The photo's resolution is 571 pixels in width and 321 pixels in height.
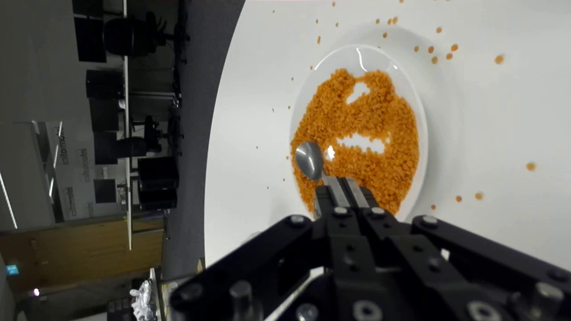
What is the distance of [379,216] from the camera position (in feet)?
0.412

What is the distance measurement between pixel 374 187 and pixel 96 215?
6455 millimetres

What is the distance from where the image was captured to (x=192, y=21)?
3.669 meters

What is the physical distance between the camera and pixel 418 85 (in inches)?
9.47

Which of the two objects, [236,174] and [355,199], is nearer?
[355,199]

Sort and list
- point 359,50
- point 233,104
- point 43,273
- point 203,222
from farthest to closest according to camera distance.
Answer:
1. point 43,273
2. point 203,222
3. point 233,104
4. point 359,50

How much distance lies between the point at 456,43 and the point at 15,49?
5004 millimetres

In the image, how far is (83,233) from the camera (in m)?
5.572

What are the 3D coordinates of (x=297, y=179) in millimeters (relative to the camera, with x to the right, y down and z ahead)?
(20, 24, 364)

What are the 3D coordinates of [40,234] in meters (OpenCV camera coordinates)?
(-4.171, 1.297, 5.300)

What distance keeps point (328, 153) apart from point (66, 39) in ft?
15.392

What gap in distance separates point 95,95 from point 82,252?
3286 millimetres

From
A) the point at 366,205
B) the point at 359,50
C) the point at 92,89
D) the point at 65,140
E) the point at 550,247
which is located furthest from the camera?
the point at 65,140

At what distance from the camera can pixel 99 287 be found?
19.867 ft

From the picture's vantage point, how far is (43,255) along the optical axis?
5472 millimetres

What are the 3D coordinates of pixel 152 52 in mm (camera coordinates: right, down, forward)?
(-1675, -1403, 3993)

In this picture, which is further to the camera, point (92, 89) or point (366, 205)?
point (92, 89)

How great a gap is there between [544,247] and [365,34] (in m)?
0.214

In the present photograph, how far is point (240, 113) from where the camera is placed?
562mm

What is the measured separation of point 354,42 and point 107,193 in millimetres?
6053

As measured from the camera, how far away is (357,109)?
0.951 feet

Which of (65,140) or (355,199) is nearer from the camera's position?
(355,199)

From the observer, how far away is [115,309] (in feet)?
9.366
